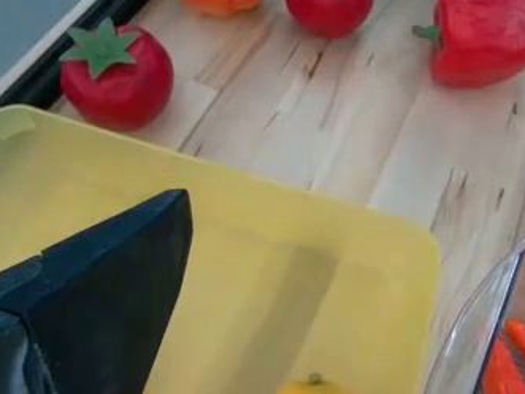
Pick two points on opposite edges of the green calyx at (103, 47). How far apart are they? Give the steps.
Physical size ≈ 4.4 cm
Edge pixels: (61, 60), (136, 39)
Size in pixels = sqrt((136 - 61)^2 + (60 - 39)^2) = 78 px
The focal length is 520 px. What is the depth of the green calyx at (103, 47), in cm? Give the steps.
Distance = focal length * physical size / size in pixels = 520 * 4.4 / 78 = 29.3 cm
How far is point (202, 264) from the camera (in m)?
0.31
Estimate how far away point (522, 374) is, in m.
0.29
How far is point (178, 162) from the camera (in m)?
0.28
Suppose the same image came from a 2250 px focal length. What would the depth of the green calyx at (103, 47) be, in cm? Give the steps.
Distance = focal length * physical size / size in pixels = 2250 * 4.4 / 78 = 126.9 cm
